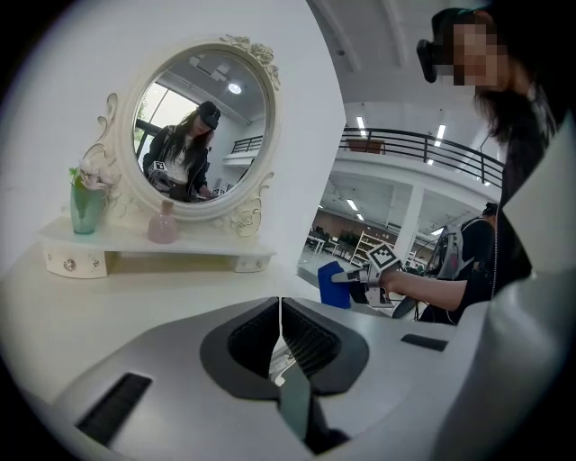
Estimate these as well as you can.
- real distance the spot at (217, 278) to the spot at (270, 302) (mm): 383
- more remote of the spot at (200, 310) and the spot at (270, 302): spot at (200, 310)
- estimated depth of the spot at (250, 317) (mm): 74
- camera-to-spot at (335, 281) distance (mm): 376
- camera-to-spot at (217, 278) distance (mm): 400
